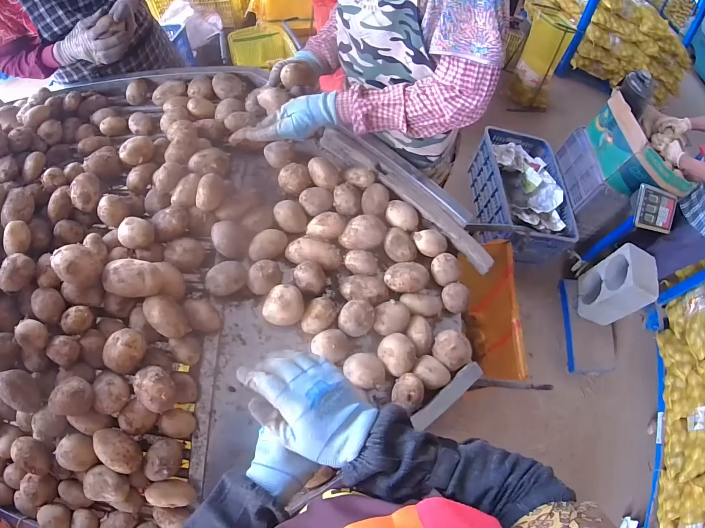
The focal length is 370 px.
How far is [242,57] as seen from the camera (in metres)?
1.096

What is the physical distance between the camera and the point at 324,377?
34.8 centimetres

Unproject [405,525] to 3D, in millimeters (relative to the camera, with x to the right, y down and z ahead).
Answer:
(53, 198, 237)

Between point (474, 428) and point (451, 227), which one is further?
point (474, 428)

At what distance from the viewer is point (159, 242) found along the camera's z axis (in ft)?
1.756

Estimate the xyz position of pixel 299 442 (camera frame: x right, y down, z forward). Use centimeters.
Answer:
(-4.3, 16.3, 31.2)

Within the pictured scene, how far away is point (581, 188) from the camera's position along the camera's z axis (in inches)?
49.19

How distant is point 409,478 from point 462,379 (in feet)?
0.907

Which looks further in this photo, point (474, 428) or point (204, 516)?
point (474, 428)

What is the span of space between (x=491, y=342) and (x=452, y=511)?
0.762m

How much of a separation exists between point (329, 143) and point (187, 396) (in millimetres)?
523

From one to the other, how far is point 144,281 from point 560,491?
22.37 inches

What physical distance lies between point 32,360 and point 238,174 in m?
0.491

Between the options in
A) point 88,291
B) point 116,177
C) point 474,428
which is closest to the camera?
point 88,291

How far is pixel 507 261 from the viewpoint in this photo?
76.9 cm

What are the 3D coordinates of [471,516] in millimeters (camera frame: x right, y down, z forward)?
(101, 182, 224)

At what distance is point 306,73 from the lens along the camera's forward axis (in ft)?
2.043

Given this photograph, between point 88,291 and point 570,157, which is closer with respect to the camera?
point 88,291

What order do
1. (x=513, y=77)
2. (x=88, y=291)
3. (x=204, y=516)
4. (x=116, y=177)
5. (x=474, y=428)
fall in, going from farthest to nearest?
(x=513, y=77)
(x=474, y=428)
(x=116, y=177)
(x=88, y=291)
(x=204, y=516)

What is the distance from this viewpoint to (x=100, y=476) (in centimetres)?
36.0

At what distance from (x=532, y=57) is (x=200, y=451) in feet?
7.051

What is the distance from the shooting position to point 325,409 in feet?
1.054

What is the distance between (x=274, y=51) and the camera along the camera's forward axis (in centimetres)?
108.3
